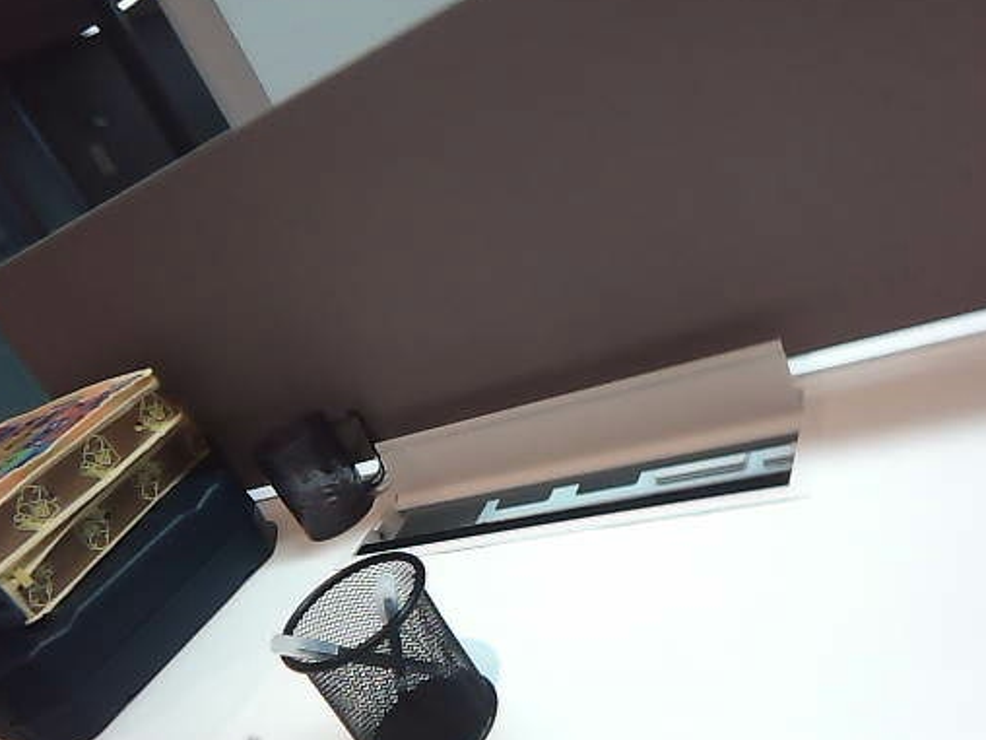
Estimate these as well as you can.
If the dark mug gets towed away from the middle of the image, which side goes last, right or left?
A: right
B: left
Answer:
A
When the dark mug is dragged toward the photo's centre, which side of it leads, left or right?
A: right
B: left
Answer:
A
